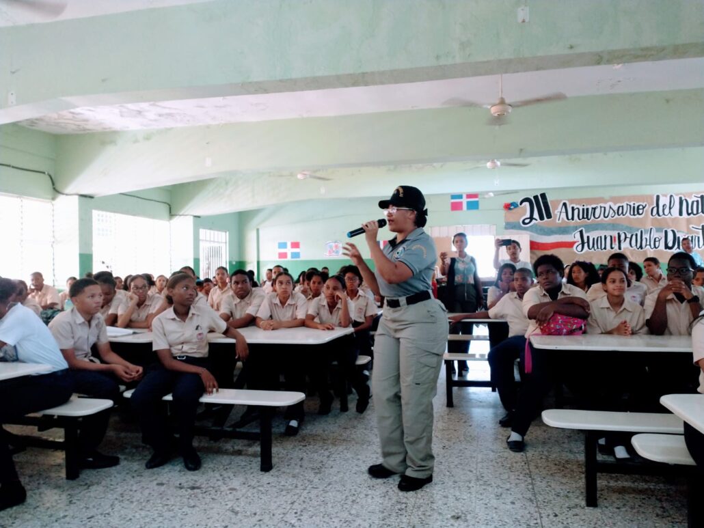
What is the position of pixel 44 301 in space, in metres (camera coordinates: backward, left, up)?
(-7.20, 4.06, -0.50)

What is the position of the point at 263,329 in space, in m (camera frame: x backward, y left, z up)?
(-4.20, 0.68, -0.50)

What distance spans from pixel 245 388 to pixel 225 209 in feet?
27.3

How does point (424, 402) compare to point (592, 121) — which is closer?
point (424, 402)

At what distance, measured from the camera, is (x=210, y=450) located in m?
3.39

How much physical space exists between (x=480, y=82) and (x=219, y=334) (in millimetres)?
3914

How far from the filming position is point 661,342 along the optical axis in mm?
3109

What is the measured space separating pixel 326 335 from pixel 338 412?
89 cm

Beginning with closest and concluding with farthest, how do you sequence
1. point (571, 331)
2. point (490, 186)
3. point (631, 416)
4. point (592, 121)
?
point (631, 416) → point (571, 331) → point (592, 121) → point (490, 186)

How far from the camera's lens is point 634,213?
1115 centimetres

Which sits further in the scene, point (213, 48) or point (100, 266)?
point (100, 266)

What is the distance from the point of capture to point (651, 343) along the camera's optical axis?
3.06 m

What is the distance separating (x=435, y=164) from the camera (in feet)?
33.4

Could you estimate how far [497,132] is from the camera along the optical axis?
21.8ft

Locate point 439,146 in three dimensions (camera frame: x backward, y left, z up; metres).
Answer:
(-6.79, -1.08, 1.46)

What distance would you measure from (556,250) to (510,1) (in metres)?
8.34

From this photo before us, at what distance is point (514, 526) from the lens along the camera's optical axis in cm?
237

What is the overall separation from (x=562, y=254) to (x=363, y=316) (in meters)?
7.67

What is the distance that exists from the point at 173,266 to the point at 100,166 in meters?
4.37

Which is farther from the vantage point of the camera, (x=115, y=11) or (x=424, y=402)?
(x=115, y=11)

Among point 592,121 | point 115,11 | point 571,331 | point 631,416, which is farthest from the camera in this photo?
point 592,121

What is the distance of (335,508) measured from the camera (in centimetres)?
256

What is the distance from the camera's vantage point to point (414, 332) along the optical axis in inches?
106
